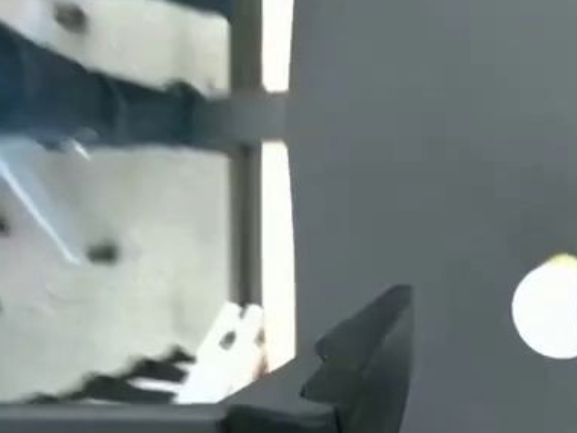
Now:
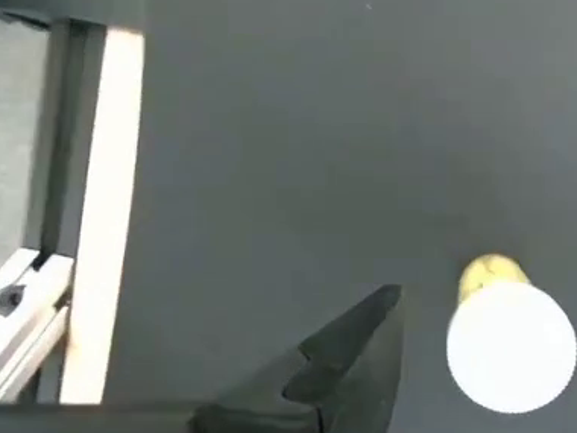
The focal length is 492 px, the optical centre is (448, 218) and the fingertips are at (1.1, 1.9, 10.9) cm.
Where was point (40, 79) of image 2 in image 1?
[227, 190]
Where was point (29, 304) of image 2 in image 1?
[239, 342]
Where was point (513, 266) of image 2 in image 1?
out of view
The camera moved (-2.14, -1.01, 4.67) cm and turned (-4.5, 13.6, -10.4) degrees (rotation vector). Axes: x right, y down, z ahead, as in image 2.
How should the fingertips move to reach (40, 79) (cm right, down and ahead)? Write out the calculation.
In image 1: (227, 190)
Lens distortion: small, but the parallax is too slight for a reliable depth
Estimated depth: about 16.4 cm
Right of the camera: about -13.8 cm
Down from the camera: about -4.7 cm
From the fingertips = (right, down, depth) - fingertips = (-13.8, -4.7, 16.4) - (1.1, 1.9, 10.9) = (-14.9, -6.6, 5.5) cm
Is that point where the fingertips would close? no
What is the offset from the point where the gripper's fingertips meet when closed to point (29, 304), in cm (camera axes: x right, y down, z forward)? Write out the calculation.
In image 1: (239, 342)
Lens distortion: small
With the camera's turn undone = (239, 342) rotated by (4.5, -13.6, 10.4) degrees = (68, 261)
Parallax in y = 261 - 304 = -43 px
Pixels from centre = 261 - 218 = 43 px
Depth = (focal length * move down - pixels from centre * move ahead) / parallax = (492 * (-1.01) - 43 * 4.67) / (-43) = (-496.92 - 200.81) / (-43) = -697.73 / (-43) = 16.2 cm
Right of the camera: about -14.0 cm
Down from the camera: about 2.9 cm
From the fingertips = (right, down, depth) - fingertips = (-14.0, 2.9, 16.2) - (1.1, 1.9, 10.9) = (-15.1, 1.0, 5.3) cm
Is that point where the fingertips would close? no
